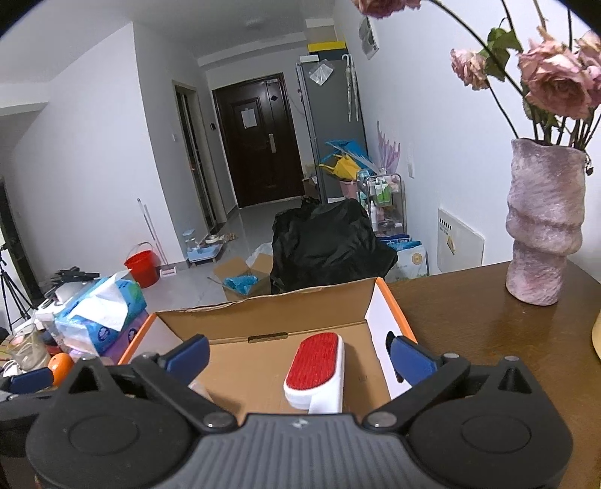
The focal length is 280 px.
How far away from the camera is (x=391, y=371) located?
0.273 metres

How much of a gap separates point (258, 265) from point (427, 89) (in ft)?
4.807

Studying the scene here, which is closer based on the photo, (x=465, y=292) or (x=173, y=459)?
(x=173, y=459)

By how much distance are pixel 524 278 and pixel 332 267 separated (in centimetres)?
104.2

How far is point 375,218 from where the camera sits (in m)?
1.795

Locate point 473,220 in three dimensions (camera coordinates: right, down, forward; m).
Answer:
(0.667, -0.195, 0.926)

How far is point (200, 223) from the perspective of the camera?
3.099m

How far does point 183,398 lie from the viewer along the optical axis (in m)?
0.063

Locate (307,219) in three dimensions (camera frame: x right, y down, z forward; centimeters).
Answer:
(2.9, -26.4, 140.2)

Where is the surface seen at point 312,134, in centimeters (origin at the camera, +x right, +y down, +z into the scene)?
(10.8, -132.9, 250.5)

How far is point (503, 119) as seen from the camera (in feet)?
1.894

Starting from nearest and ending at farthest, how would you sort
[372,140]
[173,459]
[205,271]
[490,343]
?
[173,459] < [490,343] < [372,140] < [205,271]

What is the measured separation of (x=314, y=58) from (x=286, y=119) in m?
1.820

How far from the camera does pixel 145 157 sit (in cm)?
213.2

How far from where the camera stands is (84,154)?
2.021m

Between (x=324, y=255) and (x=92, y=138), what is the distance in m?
2.579

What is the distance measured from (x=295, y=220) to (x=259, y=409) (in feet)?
3.863

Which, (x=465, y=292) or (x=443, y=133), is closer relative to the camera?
(x=465, y=292)

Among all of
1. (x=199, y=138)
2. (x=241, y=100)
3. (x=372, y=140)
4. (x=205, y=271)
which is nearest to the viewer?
(x=372, y=140)

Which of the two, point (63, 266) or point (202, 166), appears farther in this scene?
point (202, 166)

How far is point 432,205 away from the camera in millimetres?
1316

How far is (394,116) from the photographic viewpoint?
5.100 ft

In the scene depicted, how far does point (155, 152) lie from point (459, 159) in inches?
95.84
